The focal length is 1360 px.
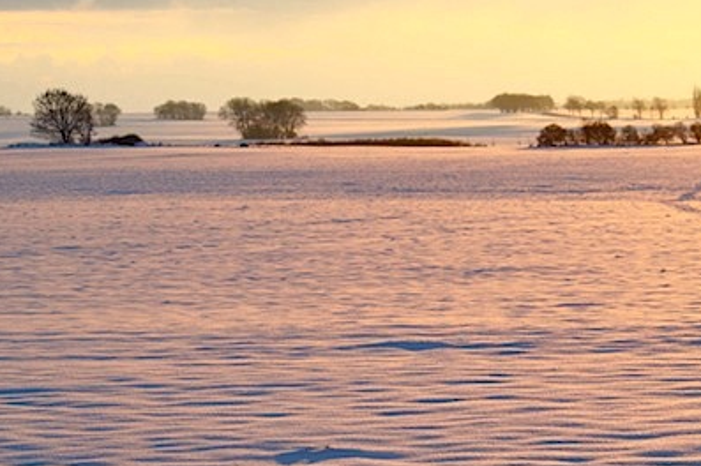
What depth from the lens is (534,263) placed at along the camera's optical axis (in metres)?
18.5

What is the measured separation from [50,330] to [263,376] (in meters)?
3.31

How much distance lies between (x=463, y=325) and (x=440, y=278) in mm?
4083

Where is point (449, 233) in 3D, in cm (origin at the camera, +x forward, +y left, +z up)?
(2351, -171, -1)

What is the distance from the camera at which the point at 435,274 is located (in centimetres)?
1728

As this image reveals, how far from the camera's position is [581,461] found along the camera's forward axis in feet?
24.0

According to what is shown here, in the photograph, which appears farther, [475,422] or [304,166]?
[304,166]

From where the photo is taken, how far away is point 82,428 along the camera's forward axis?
8581mm

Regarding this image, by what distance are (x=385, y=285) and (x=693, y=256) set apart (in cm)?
506

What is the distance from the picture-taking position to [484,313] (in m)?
13.6

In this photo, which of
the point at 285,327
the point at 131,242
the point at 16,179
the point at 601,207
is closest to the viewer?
the point at 285,327

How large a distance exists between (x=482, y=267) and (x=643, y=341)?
661 cm

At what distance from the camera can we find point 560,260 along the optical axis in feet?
61.9

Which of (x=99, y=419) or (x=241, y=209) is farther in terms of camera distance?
(x=241, y=209)

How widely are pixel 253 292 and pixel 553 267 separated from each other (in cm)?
438

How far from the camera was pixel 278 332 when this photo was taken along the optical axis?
41.4ft

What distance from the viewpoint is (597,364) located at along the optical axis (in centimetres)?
1042

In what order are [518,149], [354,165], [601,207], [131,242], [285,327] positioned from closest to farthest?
[285,327] < [131,242] < [601,207] < [354,165] < [518,149]

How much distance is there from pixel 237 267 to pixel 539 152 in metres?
48.7

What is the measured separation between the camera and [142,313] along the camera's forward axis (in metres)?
14.0

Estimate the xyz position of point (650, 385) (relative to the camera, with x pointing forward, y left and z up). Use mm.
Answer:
(9416, -2110, -1071)

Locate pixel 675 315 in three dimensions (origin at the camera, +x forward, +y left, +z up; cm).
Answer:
(1305, -316, -79)

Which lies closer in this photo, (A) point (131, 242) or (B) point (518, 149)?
(A) point (131, 242)
